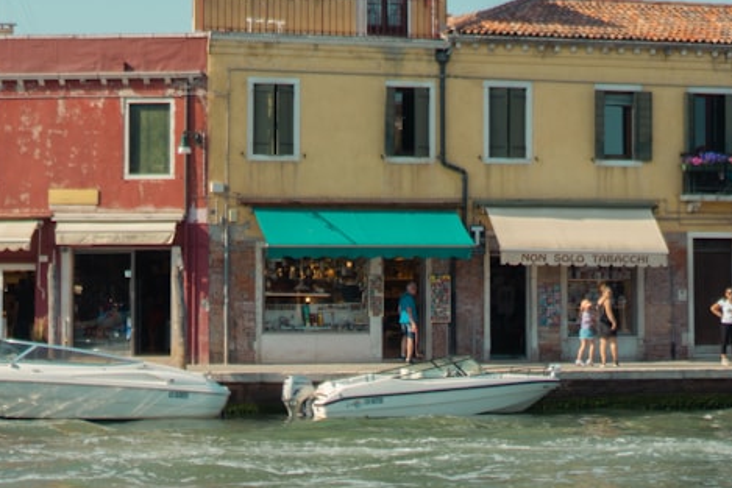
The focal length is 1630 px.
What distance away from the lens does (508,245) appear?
101 feet

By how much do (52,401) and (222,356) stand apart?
455 centimetres

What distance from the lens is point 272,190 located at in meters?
31.2

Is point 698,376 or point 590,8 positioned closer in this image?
point 698,376

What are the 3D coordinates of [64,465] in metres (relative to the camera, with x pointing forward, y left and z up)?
(22.54, 4.14, -3.04)

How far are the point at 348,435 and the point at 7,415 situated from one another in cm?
593

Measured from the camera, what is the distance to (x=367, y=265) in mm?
31515

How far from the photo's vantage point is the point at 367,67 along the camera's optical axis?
31.4m

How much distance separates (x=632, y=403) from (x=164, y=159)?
386 inches

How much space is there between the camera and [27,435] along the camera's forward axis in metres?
25.5

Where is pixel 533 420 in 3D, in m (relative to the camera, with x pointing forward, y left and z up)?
(27.37, -2.79, -2.94)

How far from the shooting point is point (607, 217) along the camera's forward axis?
32.1m

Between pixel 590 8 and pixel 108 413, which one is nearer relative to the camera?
pixel 108 413

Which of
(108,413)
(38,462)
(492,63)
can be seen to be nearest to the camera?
(38,462)

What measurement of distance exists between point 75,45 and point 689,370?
42.6 feet

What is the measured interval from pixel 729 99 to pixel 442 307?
7.37m

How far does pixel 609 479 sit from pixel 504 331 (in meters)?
11.1

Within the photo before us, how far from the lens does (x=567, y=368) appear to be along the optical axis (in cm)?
2966

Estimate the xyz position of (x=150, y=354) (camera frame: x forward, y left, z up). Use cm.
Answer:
(3136, 413, -212)

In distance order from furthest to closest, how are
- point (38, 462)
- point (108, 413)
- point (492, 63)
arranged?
point (492, 63) > point (108, 413) > point (38, 462)

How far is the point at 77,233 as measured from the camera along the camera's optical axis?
99.6ft

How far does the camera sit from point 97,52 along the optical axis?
31002 mm

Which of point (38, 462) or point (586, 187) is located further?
point (586, 187)
